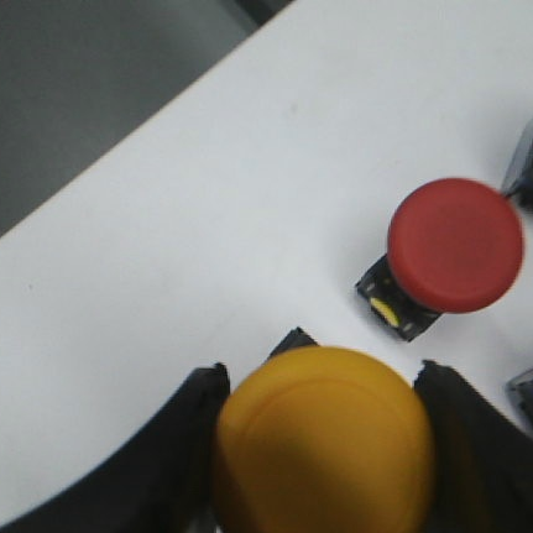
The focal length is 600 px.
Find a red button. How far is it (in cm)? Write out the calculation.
Position in the image: (456, 240)
Edges: (388, 245), (522, 245)
Apparent size = 522 − 388 = 134 px
Real size ≈ 3.7 cm
Distance = focal length × real size ÷ apparent size = 600 × 3.7 ÷ 134 = 16.6 cm
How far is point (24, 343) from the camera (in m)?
0.232
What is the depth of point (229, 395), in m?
0.120
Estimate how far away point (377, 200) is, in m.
0.248
